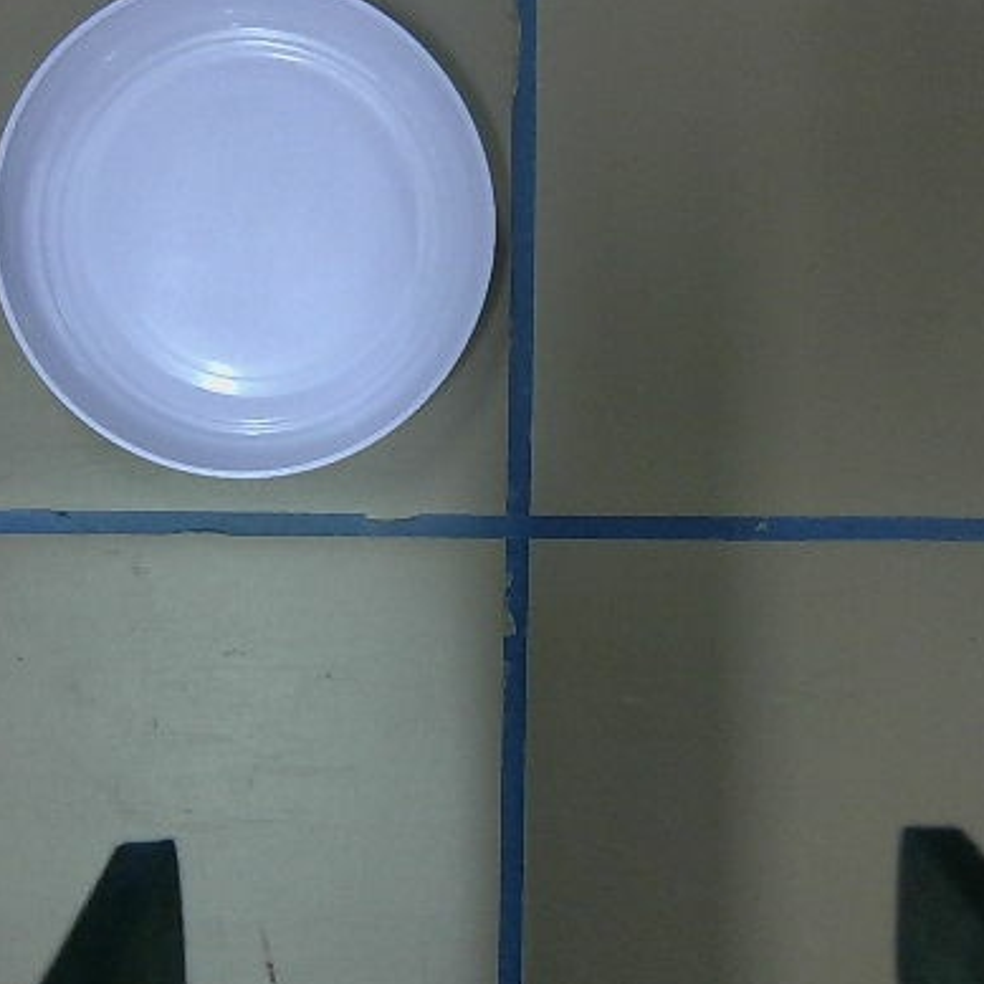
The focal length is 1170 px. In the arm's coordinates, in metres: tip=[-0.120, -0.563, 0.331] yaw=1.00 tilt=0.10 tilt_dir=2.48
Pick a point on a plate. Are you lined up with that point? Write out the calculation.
Plate: at (246, 208)
Where the gripper would land: (471, 567)
Offset right in the picture ≈ -0.091 m
Offset up in the picture ≈ 0.152 m
Picture right, in the arm's axes = (cos(yaw), sin(yaw)) = (cos(1.00), sin(1.00)) = (0.540, 0.841)
Picture up, in the arm's axes = (-sin(yaw), cos(yaw)) = (-0.841, 0.540)
Move = offset right * picture right + offset up * picture up = -0.091 * (0.540, 0.841) + 0.152 * (-0.841, 0.540) = (-0.177, 0.006) m
New position = tip + move = (-0.120, -0.563) + (-0.177, 0.006) = (-0.297, -0.557) m
Length of the move = sqrt((-0.177)^2 + 0.006^2) = 0.177 m
Lined up (within 0.02 m)? 0.177 >= 0.02, so no
